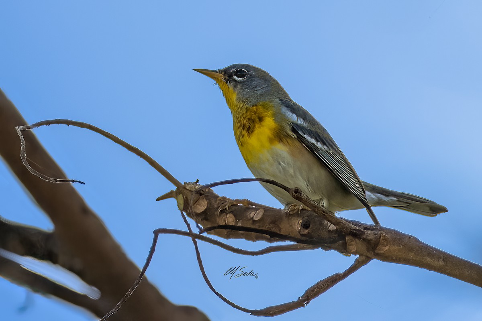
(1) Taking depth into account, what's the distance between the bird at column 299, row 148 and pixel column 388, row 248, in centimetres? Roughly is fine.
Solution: distance from the bird at column 299, row 148 to pixel column 388, row 248 is roughly 7 centimetres
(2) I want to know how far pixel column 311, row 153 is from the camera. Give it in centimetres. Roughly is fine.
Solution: The range from the camera to pixel column 311, row 153 is 27 centimetres.
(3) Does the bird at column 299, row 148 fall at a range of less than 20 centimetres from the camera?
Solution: no
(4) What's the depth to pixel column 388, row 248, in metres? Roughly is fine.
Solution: Relative to the camera, pixel column 388, row 248 sits at a depth of 0.21 metres.
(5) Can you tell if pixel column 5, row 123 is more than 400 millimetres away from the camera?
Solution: no
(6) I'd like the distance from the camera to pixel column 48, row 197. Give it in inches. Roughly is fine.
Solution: From the viewpoint of this photo, pixel column 48, row 197 is 9 inches away.
